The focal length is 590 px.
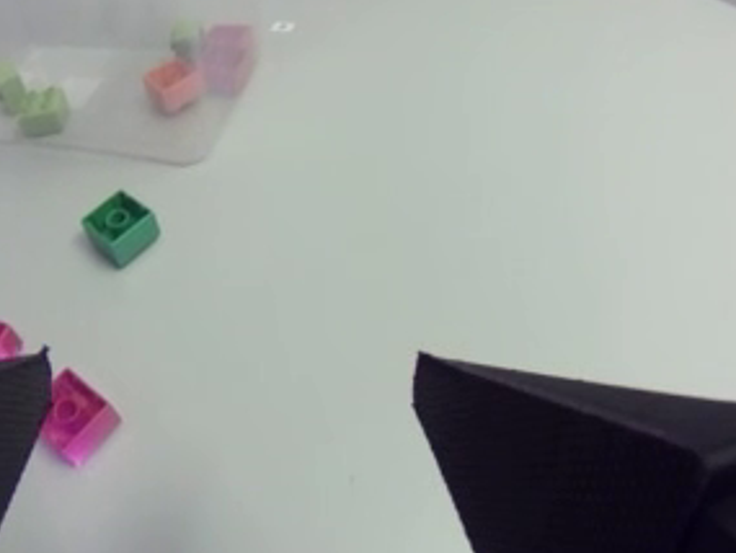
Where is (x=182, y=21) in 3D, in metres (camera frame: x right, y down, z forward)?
(-0.092, -0.131, 0.271)

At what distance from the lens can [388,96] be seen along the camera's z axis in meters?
0.41

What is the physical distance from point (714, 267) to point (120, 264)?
1.168 ft

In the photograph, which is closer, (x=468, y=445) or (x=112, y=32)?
(x=468, y=445)

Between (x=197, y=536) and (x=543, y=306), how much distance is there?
203 mm

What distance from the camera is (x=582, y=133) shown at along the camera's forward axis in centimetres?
39.0

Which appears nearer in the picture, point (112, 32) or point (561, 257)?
point (112, 32)

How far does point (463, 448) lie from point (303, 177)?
0.28 meters

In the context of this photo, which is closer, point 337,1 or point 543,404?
point 543,404

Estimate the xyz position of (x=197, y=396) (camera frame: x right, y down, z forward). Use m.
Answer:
(-0.079, 0.058, 0.268)

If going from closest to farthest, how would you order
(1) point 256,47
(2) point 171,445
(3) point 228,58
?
1. (2) point 171,445
2. (3) point 228,58
3. (1) point 256,47

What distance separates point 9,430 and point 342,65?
0.41m

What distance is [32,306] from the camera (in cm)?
29.1

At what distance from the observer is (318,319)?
0.30 m

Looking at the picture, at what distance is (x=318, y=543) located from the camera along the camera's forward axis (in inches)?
9.08

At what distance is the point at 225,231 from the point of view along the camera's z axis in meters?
0.33

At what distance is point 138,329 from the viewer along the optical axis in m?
0.29

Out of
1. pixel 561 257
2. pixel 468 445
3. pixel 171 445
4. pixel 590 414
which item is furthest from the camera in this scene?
pixel 561 257

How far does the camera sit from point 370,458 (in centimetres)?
25.5

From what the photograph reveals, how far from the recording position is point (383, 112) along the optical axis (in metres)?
0.40

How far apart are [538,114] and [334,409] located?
0.844 feet

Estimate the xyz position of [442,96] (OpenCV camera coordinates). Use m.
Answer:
(0.057, -0.127, 0.408)

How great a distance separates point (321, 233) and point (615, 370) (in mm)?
178
